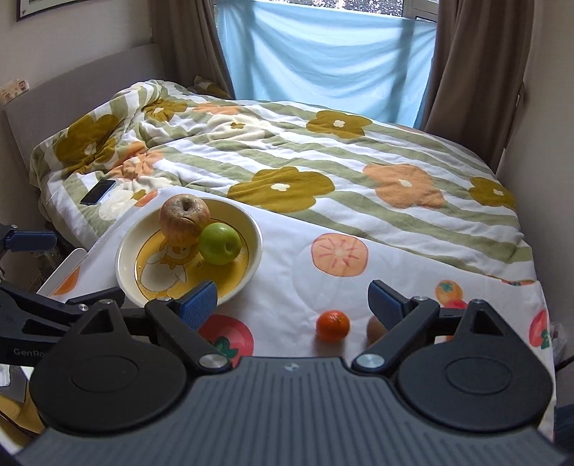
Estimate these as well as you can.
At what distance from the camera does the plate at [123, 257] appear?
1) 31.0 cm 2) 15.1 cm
1
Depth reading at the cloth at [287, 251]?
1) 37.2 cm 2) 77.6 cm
1
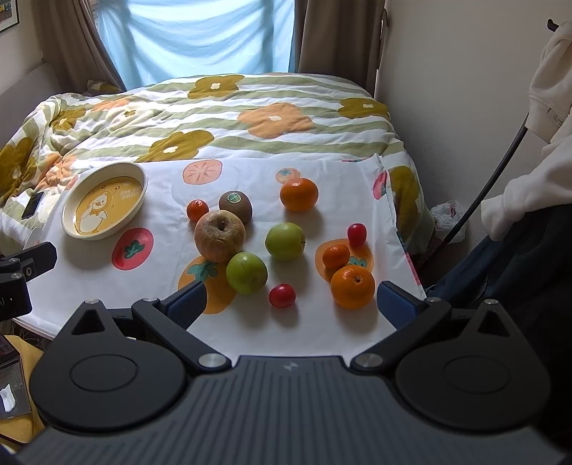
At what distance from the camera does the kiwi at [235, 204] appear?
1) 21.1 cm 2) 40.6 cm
2
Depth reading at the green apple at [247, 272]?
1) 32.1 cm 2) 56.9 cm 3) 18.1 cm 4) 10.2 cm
1
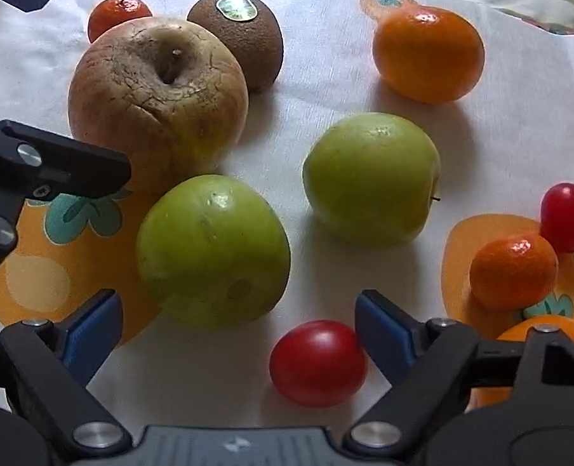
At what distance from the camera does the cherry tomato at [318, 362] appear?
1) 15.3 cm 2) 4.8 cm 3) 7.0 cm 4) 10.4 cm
1
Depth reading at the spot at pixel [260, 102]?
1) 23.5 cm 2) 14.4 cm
1
